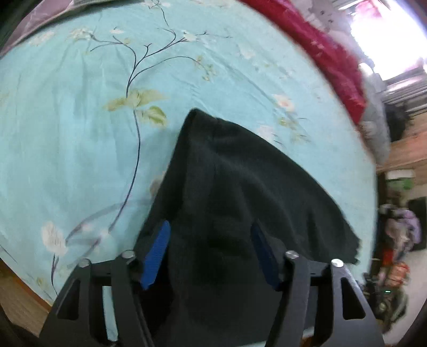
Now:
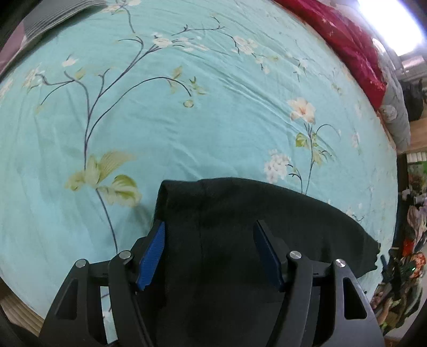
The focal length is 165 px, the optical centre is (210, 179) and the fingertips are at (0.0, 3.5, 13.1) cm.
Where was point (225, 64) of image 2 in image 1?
[231, 61]
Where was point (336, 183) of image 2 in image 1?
[312, 161]
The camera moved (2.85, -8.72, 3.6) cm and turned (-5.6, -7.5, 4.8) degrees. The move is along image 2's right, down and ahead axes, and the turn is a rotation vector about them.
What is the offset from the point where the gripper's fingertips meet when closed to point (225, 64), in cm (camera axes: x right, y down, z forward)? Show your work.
In image 1: (231, 61)
Lens distortion: too large to triangulate
Depth ≈ 17.2 cm
Right of the camera ≈ 1.9 cm
Down from the camera ≈ -14.7 cm
Offset = (right, down, depth) - fingertips = (1.9, -14.7, 17.2) - (0.0, 3.5, 13.1) = (1.9, -18.2, 4.1) cm
Would the fingertips close on that exact spot? no
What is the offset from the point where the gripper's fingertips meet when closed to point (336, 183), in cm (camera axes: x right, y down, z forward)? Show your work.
In image 1: (312, 161)
Lens distortion: too large to triangulate
Depth ≈ 22.7 cm
Right of the camera ≈ 21.9 cm
Down from the camera ≈ 0.6 cm
Offset = (right, down, depth) - fingertips = (21.9, 0.6, 22.7) - (0.0, 3.5, 13.1) = (21.9, -2.9, 9.6) cm
Would the fingertips close on that exact spot? no
